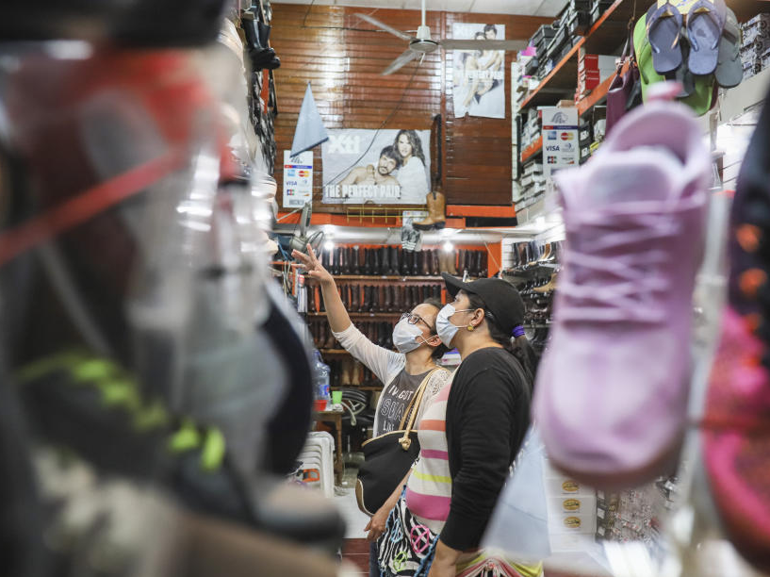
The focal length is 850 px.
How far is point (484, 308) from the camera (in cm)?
261.6
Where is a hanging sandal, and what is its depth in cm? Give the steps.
Pixel: (729, 54)
Edge pixels: (729, 87), (730, 9)
Size in the image = √((730 − 729)² + (87 − 9)²) = 78 px
True size ≈ 22.8 cm
Distance from the camera = focal length × true size ÷ size in the image = 850 × 22.8 ÷ 78 = 248.5 cm
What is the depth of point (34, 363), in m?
0.915
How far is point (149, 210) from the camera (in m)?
0.958
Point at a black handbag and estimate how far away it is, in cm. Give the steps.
Pixel: (388, 458)
Edge pixels: (362, 509), (437, 370)
Size in the image = √((437 − 362)² + (509 − 370)²) = 158 px
True size ≈ 50.2 cm
Distance from the camera = focal length × true size ÷ size in the image = 850 × 50.2 ÷ 158 = 270.1 cm
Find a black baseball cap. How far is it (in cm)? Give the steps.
Pixel: (492, 299)
Edge pixels: (443, 272), (523, 316)
Size in the image = √((523 − 443)² + (316 − 272)²) = 91 px
True size ≈ 28.3 cm
Distance from the camera = focal length × true size ÷ size in the image = 850 × 28.3 ÷ 91 = 264.3 cm
